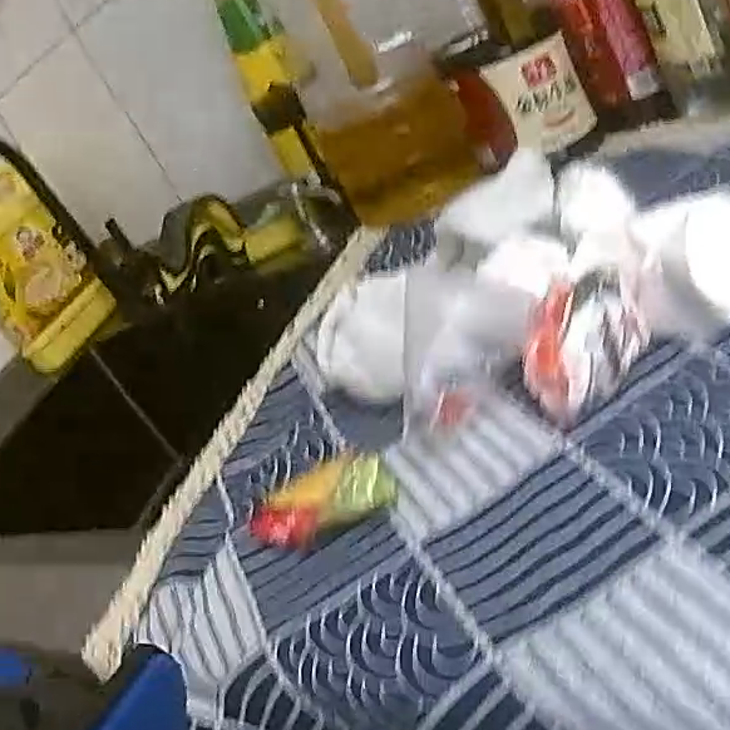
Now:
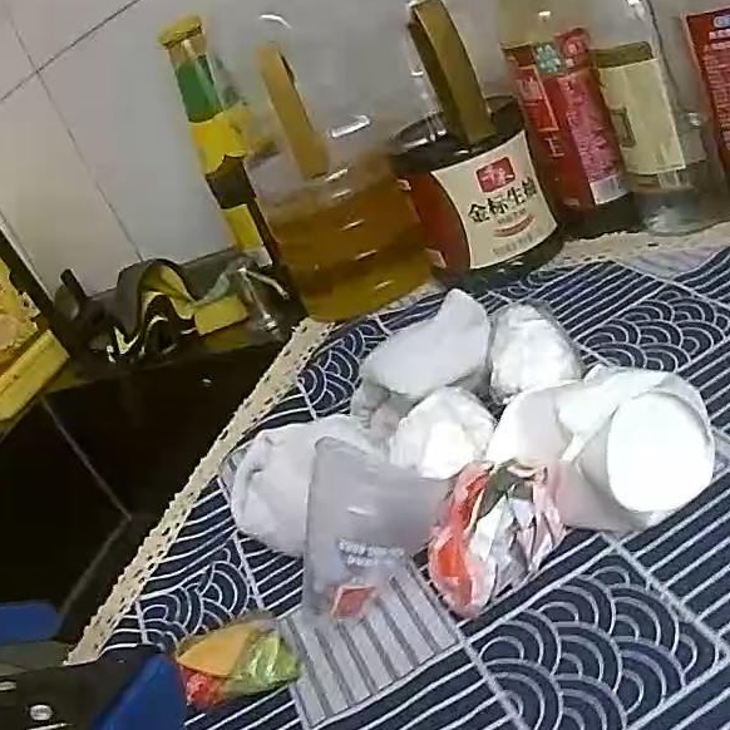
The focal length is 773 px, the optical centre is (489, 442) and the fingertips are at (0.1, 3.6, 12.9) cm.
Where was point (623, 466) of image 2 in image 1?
[701, 258]
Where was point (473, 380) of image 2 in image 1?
[544, 224]
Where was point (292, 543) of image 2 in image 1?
[381, 384]
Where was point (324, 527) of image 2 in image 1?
[419, 348]
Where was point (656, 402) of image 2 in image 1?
[724, 205]
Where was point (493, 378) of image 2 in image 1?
[563, 222]
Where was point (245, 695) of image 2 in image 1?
[343, 523]
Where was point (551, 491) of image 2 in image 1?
[634, 295]
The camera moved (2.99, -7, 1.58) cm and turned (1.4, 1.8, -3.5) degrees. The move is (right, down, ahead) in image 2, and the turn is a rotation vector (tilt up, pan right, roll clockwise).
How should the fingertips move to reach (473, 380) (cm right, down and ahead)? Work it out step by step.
Match in image 1: (544, 224)
Lens distortion: small
With the camera's turn undone = (544, 224) rotated by (-1.4, -1.8, 3.5) degrees = (532, 248)
Disparity in y = 248 - 380 = -132 px
Pixels from centre = 248 - 442 = -194 px
Depth = (focal length · move down - pixels from centre · move ahead) / disparity = (773 · (-7) - (-194) · 1.58) / (-132) = (-5411 - (-306.52)) / (-132) = -5104.48 / (-132) = 38.7 cm
Right of the camera = (x - centre x) · depth / focal length = (473 - 489) · 38.7 / 773 = -0.8 cm
Down from the camera = (y - centre y) · depth / focal length = (380 - 442) · 38.7 / 773 = -3.1 cm
Offset = (right, down, depth) - fingertips = (-0.8, -3.1, 38.7) - (0.1, 3.6, 12.9) = (-0.9, -6.7, 25.8) cm
Is that point where the fingertips would close? no
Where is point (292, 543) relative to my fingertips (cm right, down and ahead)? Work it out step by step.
Match in image 1: (381, 384)
Lens distortion: small
With the camera's turn undone = (381, 384) rotated by (-1.4, -1.8, 3.5) degrees = (360, 395)
Disparity in y = 395 - 543 = -148 px
Pixels from centre = 395 - 442 = -47 px
Depth = (focal length · move down - pixels from centre · move ahead) / disparity = (773 · (-7) - (-47) · 1.58) / (-148) = (-5411 - (-74.26)) / (-148) = -5336.74 / (-148) = 36.1 cm
Right of the camera ≈ -9.5 cm
Down from the camera ≈ 4.9 cm
Offset = (right, down, depth) - fingertips = (-9.5, 4.9, 36.1) - (0.1, 3.6, 12.9) = (-9.6, 1.3, 23.2) cm
Is that point where the fingertips would close? no
